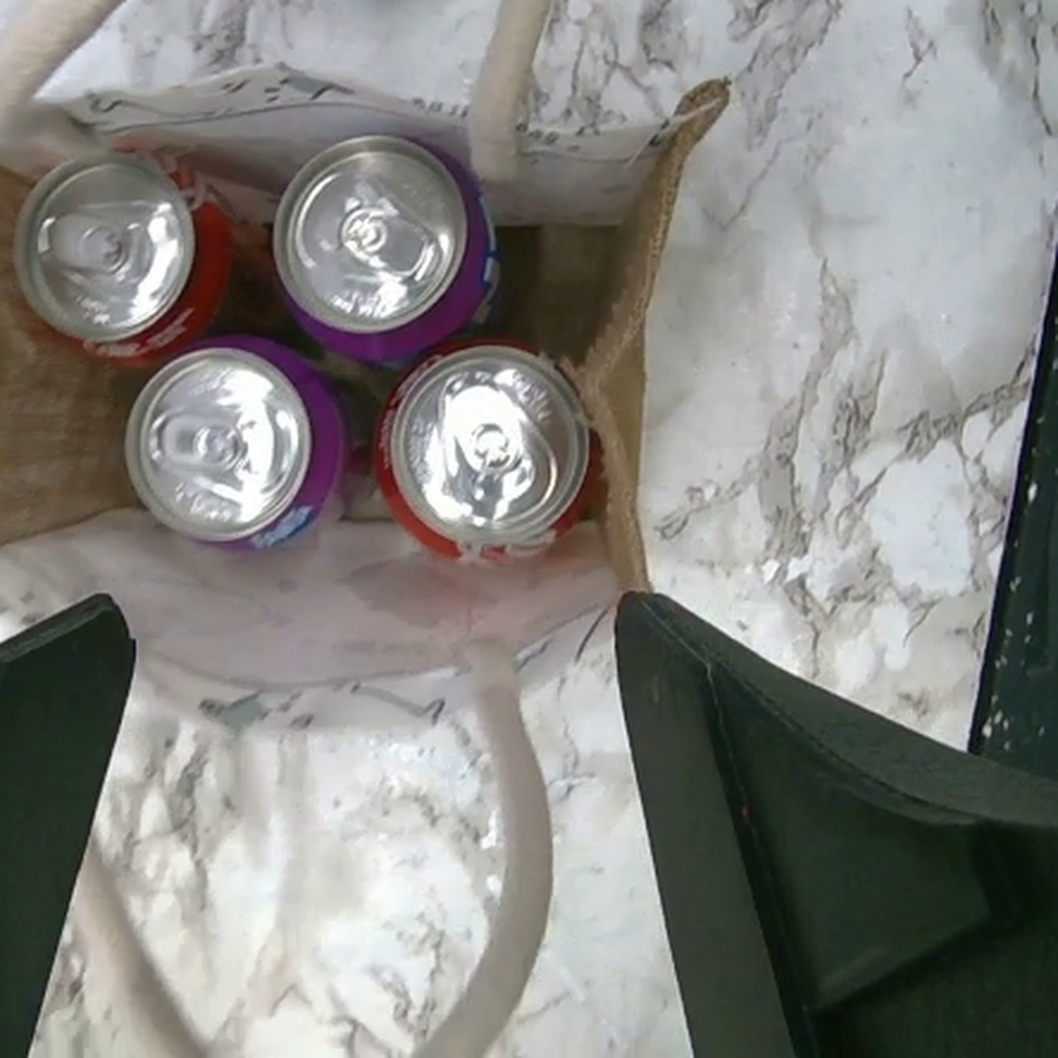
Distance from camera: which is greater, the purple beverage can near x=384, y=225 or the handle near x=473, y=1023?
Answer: The purple beverage can
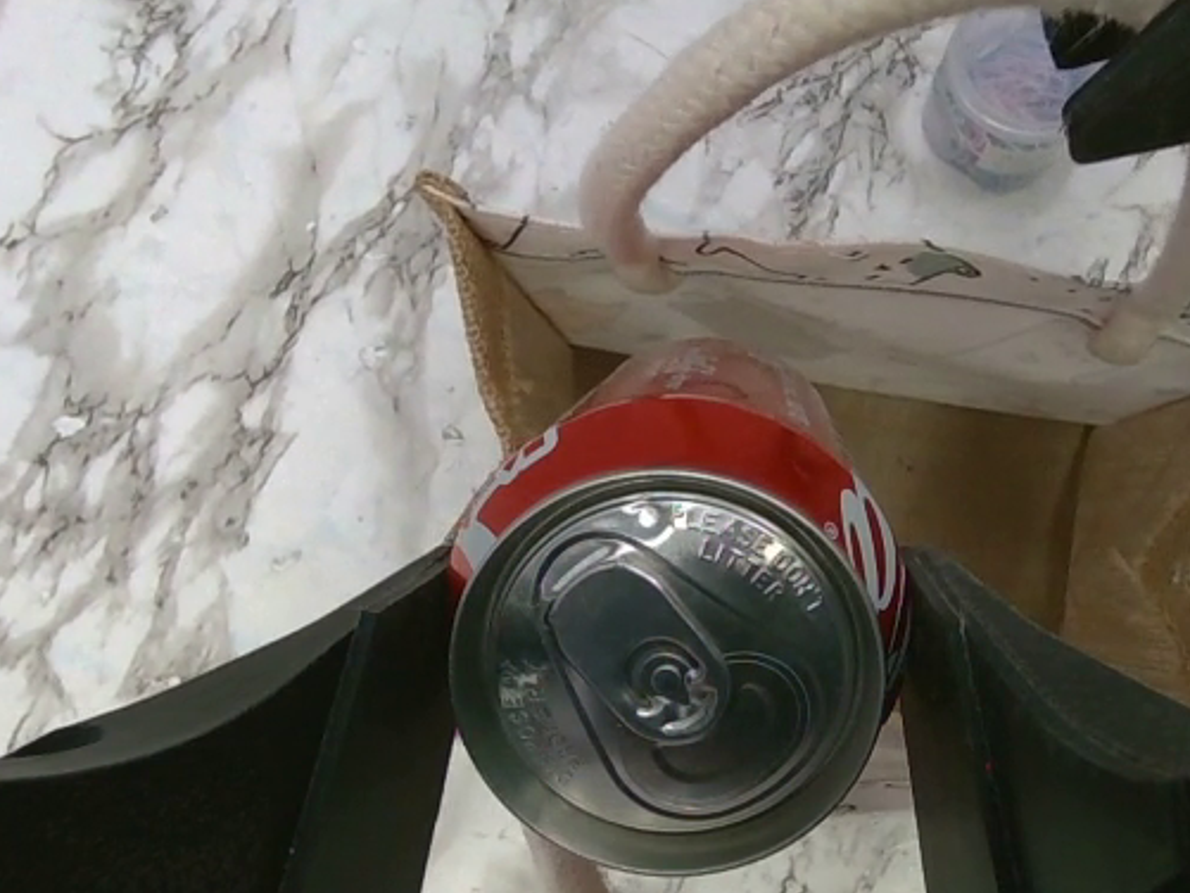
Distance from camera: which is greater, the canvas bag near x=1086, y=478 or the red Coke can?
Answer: The canvas bag
